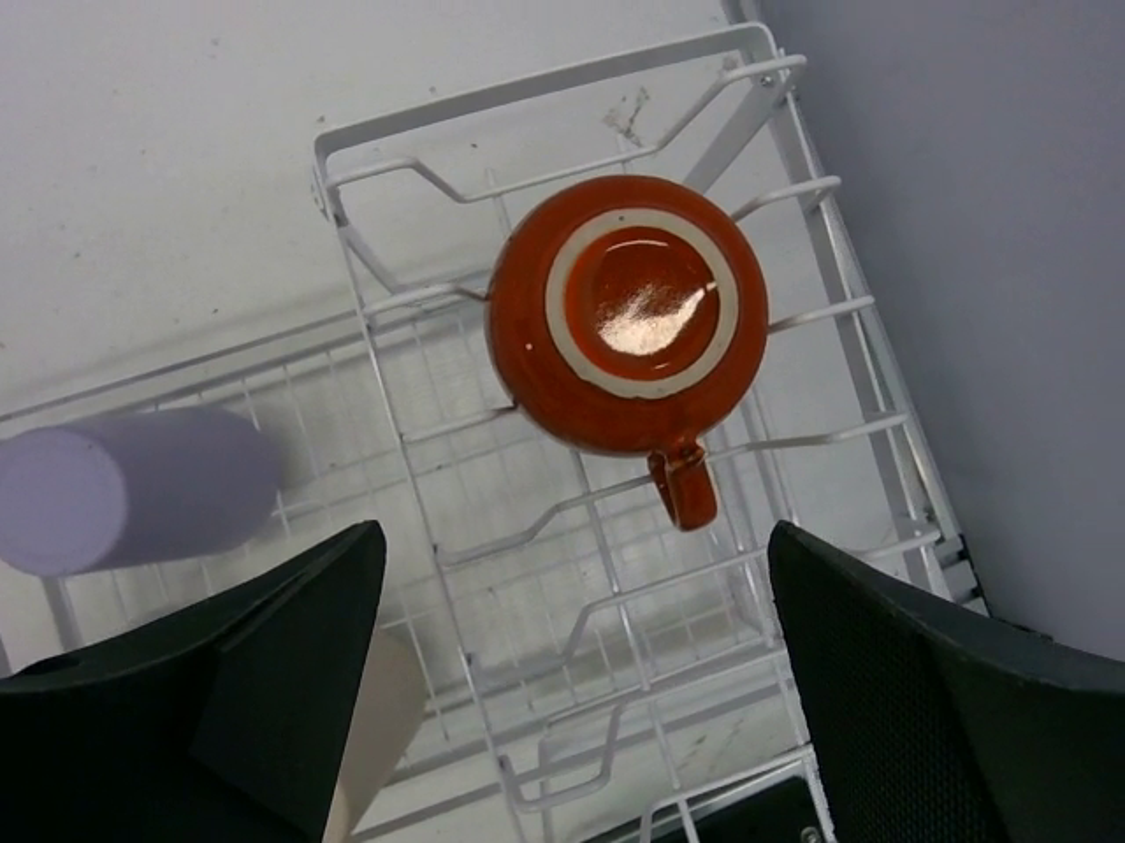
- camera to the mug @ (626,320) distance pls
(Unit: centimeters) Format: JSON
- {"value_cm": 18.3}
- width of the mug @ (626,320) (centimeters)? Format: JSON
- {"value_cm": 7.9}
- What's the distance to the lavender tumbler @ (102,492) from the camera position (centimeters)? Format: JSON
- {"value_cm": 27.1}
